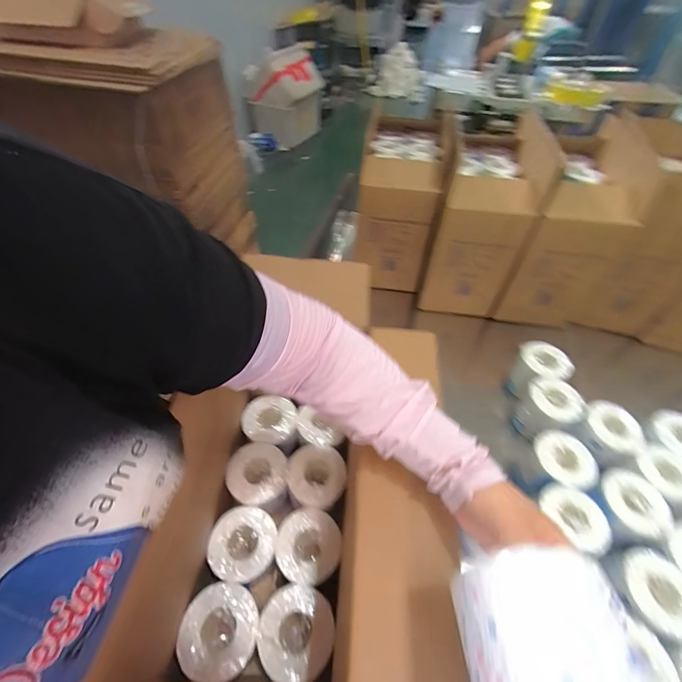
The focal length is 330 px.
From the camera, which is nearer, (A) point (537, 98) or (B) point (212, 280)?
(B) point (212, 280)

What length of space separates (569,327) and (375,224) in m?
0.670

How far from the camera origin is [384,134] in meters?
1.002

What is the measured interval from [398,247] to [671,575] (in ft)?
2.661

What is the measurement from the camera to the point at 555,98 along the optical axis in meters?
1.649

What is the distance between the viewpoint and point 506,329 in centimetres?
100.3

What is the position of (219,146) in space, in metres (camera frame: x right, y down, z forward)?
(-0.491, -0.785, 1.343)

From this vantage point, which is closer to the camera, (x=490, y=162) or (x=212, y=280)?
(x=212, y=280)

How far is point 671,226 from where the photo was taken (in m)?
0.690

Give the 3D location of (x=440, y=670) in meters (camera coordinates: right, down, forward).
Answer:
(0.076, 0.253, 0.256)

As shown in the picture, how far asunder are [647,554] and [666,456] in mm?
198

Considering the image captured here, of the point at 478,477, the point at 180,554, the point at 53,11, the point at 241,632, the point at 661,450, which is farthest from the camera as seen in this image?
the point at 53,11

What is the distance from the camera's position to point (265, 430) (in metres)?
0.603

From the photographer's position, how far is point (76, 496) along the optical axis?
16.1 centimetres

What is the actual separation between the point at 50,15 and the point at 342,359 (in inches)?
47.36

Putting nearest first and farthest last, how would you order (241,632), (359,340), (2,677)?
(2,677) < (359,340) < (241,632)

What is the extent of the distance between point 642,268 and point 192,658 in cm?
112.6

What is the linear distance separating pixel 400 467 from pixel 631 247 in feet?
2.570

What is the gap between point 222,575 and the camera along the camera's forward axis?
18.40 inches

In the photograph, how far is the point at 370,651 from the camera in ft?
0.895

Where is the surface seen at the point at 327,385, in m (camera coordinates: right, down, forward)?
(-0.012, 0.043, 0.318)

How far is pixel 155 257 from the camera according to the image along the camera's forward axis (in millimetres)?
189

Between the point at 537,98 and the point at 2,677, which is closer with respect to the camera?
the point at 2,677
